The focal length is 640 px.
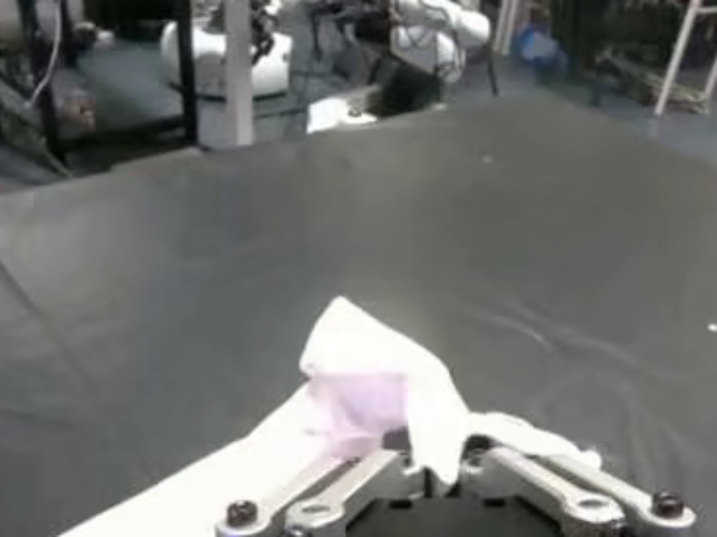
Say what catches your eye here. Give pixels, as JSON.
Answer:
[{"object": "shirt", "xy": [364, 373]}]

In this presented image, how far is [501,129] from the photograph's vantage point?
0.704 metres

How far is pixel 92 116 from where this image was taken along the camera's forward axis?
259.2 cm

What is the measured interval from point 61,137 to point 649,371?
92.56 inches

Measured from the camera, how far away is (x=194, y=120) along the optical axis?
242.6 cm

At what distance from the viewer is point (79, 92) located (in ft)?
8.880

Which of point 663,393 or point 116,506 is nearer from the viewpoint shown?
point 116,506

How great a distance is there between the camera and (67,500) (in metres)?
0.285

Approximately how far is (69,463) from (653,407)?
1.016 feet

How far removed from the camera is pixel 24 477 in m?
0.293

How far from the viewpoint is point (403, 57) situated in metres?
2.035

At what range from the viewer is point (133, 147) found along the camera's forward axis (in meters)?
2.395

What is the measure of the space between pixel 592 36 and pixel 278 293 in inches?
144.42

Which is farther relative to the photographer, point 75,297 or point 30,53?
point 30,53

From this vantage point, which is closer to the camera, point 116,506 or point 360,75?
point 116,506

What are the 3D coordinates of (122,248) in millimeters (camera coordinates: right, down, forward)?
(-158, -13, 446)

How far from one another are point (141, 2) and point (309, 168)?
3.459 meters

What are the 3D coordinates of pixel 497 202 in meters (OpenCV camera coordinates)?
(0.123, -0.058, 0.559)
